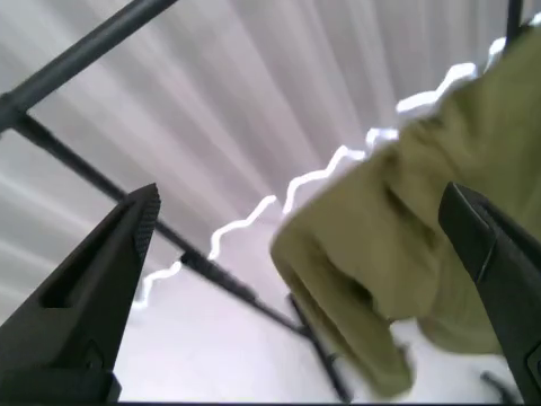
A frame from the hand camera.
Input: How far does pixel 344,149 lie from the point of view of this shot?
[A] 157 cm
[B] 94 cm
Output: [A]
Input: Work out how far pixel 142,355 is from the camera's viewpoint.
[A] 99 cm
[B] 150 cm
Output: [B]
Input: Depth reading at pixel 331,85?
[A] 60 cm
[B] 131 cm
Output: [B]
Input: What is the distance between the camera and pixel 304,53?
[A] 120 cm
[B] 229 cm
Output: [A]
